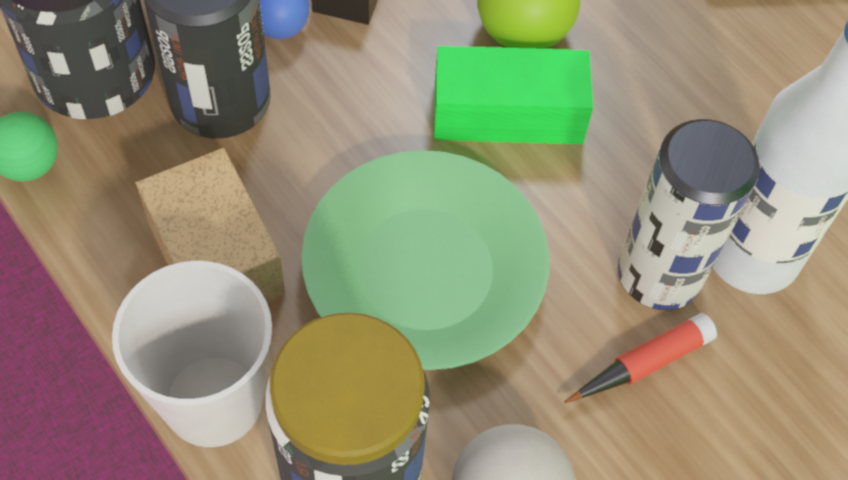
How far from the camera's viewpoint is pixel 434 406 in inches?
28.31

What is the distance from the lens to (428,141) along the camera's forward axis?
0.807 meters

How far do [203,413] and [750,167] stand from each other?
12.15 inches

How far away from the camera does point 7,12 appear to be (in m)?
0.722

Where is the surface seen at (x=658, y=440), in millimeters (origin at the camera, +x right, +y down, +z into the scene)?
(135, 115, 714)

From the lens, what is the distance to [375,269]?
0.756 metres

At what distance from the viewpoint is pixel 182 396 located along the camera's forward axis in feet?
2.336

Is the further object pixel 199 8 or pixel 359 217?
pixel 359 217

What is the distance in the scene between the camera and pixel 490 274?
0.757m

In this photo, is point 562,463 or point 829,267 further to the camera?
point 829,267

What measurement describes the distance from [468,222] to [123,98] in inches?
9.22

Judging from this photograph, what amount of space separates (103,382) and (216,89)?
1036 millimetres

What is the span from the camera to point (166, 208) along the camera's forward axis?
71.8 cm

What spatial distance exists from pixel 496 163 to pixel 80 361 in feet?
3.508

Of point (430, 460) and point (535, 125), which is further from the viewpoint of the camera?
point (535, 125)

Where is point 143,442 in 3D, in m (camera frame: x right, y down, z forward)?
(-0.374, 0.270, 1.658)

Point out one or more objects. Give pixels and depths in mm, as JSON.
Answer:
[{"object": "jar", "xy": [348, 402], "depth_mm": 563}, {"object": "block", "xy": [512, 95], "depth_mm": 776}]

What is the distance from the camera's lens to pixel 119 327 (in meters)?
0.632
